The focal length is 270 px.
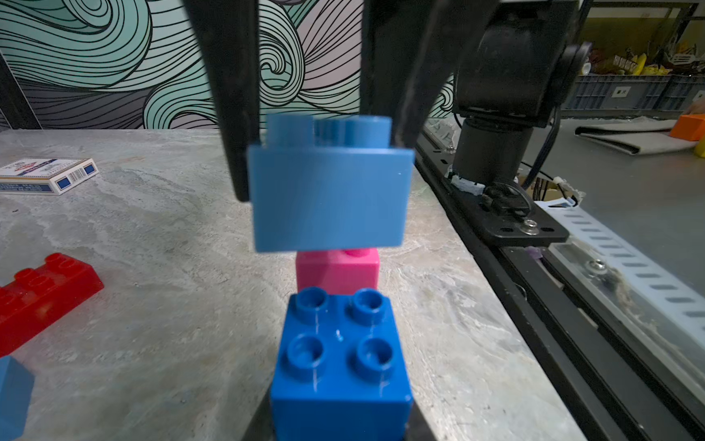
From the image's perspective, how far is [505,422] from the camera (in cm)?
12.3

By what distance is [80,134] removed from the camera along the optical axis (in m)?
0.451

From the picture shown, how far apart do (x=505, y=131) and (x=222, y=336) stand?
0.915ft

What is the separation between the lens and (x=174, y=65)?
0.500 meters

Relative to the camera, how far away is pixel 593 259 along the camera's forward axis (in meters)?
0.204

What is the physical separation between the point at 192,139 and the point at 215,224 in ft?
0.887

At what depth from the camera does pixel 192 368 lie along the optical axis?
0.448 feet

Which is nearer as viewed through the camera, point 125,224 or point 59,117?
point 125,224

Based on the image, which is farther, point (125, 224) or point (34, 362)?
point (125, 224)

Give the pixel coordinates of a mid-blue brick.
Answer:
(328, 199)

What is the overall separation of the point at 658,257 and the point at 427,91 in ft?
0.841

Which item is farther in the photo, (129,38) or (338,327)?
(129,38)

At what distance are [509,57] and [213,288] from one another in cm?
28.0

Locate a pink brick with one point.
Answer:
(336, 270)

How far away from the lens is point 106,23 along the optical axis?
1.515 ft

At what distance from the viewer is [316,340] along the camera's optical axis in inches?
2.61

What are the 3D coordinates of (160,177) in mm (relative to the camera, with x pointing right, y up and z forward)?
(-233, 49, 318)

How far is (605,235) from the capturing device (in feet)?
0.772

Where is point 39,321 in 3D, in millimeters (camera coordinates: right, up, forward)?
(-187, -56, 147)
